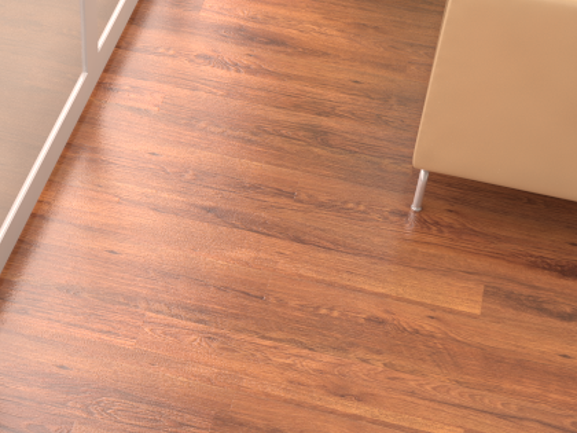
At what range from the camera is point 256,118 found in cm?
368

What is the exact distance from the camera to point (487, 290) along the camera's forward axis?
3.30 meters

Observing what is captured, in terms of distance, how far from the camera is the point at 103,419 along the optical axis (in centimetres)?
290

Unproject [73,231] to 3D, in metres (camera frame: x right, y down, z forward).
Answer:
(-0.59, 0.04, 3.31)

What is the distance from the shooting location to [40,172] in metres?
3.31

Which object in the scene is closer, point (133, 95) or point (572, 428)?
point (572, 428)

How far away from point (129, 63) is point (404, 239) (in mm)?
1069

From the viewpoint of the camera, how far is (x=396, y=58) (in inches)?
155

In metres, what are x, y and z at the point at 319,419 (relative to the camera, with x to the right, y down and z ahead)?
(0.07, 0.49, 2.96)

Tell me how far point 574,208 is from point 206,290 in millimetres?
1106

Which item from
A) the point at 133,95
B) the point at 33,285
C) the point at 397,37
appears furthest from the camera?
the point at 397,37

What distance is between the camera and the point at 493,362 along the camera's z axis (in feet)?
10.3

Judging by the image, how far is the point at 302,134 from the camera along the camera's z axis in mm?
3653

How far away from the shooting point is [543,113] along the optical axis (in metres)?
3.13

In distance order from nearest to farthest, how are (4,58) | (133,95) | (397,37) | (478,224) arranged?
(4,58), (478,224), (133,95), (397,37)

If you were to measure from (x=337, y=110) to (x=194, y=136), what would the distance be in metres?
0.46

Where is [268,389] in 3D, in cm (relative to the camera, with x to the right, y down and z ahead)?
(-5, 43, 301)

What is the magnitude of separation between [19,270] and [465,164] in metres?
1.23

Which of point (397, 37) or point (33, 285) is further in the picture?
point (397, 37)

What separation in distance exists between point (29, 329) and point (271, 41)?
1.37 metres

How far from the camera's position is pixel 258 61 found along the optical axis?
3869 millimetres

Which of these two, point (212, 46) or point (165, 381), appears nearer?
point (165, 381)

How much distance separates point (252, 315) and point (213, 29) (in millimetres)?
1189
